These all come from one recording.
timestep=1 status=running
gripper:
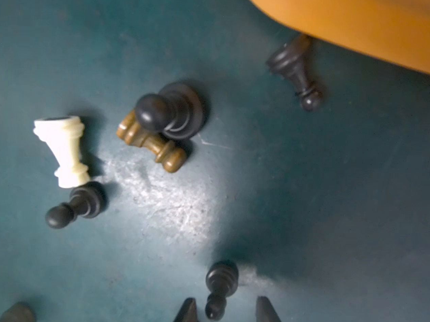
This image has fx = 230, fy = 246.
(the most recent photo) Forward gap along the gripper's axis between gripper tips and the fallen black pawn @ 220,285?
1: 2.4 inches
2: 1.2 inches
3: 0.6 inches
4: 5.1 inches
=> 3
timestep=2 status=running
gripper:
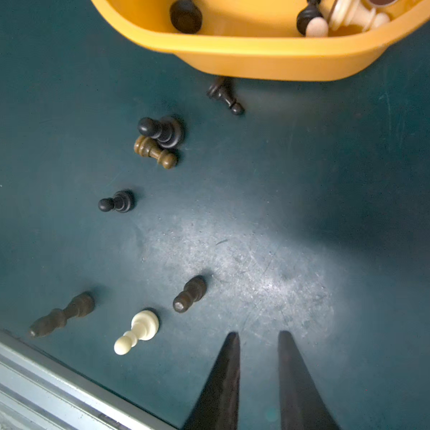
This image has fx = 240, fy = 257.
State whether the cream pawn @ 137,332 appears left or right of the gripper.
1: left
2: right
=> 1
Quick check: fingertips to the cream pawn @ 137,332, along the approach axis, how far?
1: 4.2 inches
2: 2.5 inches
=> 2
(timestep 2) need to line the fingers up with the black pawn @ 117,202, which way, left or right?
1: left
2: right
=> 1
